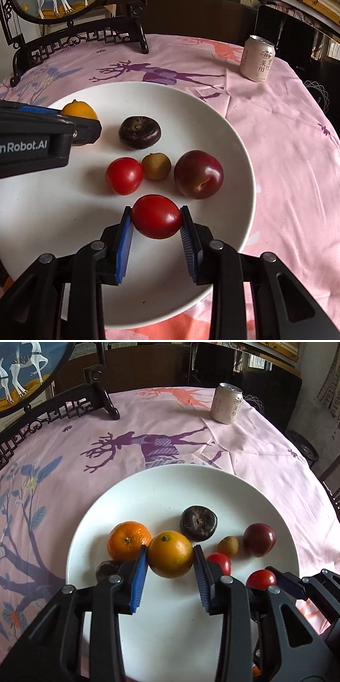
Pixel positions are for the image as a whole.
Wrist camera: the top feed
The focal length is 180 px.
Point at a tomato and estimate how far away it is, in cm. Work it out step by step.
Location: (156, 217)
Edge pixels: (131, 217), (181, 217)
Size in pixels = 181 − 131 = 50 px
Actual size ≈ 3.1 cm
Depth = focal length × actual size / size in pixels = 180 × 3.1 / 50 = 11.2 cm
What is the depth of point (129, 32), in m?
0.37
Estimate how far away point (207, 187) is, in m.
0.13
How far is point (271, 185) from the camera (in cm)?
16.2
